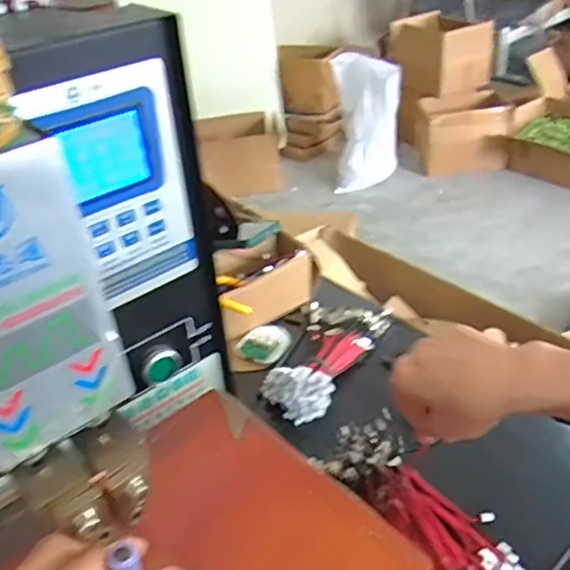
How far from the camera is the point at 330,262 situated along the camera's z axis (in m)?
1.437

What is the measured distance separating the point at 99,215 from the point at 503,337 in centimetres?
89.9

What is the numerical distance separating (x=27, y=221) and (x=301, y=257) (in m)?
0.485

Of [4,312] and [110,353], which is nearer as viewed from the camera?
[4,312]

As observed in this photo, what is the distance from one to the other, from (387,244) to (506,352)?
235.9cm

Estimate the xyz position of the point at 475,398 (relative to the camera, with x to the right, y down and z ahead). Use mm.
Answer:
(123, 74, 394)

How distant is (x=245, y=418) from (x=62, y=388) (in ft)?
0.622

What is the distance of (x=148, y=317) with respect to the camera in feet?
1.481

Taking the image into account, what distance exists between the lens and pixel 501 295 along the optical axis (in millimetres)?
2224

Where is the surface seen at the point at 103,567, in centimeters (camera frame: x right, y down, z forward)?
(-8.7, 13.6, 29.2)

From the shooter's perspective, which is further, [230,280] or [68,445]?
[230,280]

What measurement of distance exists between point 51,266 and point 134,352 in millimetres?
219

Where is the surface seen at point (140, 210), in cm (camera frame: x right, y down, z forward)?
(-9.5, -4.9, 40.0)

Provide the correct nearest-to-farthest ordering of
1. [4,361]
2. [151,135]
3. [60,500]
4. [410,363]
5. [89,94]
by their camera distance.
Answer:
1. [4,361]
2. [60,500]
3. [89,94]
4. [151,135]
5. [410,363]

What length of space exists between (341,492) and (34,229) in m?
0.244

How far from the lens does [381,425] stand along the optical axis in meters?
0.565

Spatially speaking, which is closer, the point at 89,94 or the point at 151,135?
the point at 89,94

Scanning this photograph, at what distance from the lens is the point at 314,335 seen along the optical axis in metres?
0.674

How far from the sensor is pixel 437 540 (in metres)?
0.456

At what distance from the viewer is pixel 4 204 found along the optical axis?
0.701 feet

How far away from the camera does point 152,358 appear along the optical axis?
0.453 m

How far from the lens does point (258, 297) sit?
70.2 cm

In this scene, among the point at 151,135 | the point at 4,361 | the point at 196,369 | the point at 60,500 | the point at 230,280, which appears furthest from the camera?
the point at 230,280
